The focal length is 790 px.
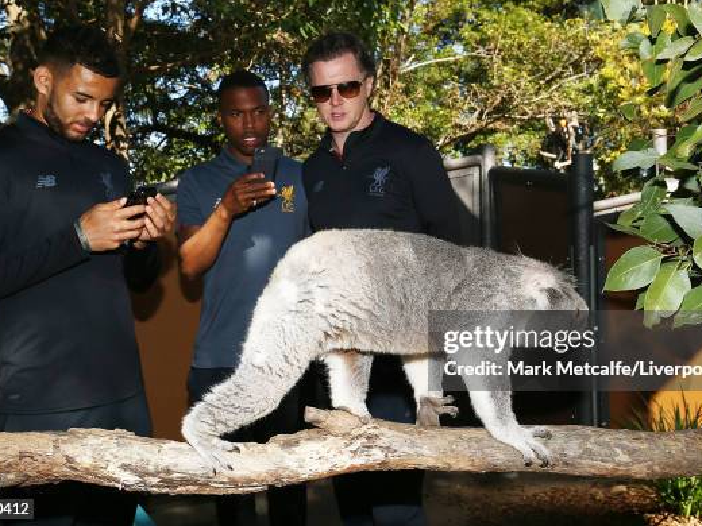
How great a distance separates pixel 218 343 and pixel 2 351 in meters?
0.71

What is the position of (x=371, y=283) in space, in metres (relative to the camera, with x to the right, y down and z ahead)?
(0.06, 0.06, 2.30)

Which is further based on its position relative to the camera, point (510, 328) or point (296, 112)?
point (296, 112)

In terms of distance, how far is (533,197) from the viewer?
550 centimetres

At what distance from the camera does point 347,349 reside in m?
2.51

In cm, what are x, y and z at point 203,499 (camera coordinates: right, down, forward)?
(-97, 155, 521)

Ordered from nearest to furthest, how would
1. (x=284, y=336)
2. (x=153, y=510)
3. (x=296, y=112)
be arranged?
1. (x=284, y=336)
2. (x=153, y=510)
3. (x=296, y=112)

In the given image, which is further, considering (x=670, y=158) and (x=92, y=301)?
(x=92, y=301)

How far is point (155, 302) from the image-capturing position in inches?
185

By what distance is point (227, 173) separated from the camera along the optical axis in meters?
2.96

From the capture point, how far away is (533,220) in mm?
5464

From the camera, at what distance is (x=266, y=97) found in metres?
2.97

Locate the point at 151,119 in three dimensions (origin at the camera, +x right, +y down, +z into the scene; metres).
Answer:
(-2.82, -2.04, 11.28)

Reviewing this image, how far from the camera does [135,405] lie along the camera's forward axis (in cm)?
239

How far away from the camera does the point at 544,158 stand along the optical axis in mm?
16703

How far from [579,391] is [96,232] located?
11.1 feet

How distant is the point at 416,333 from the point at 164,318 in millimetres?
2669

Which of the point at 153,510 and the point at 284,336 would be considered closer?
the point at 284,336

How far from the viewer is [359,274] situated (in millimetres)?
2283

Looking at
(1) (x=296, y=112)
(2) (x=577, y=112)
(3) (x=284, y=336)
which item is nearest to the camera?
(3) (x=284, y=336)

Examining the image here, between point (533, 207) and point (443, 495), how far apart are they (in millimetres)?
2041

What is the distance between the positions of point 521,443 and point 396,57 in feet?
36.3

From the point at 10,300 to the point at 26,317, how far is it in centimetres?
8
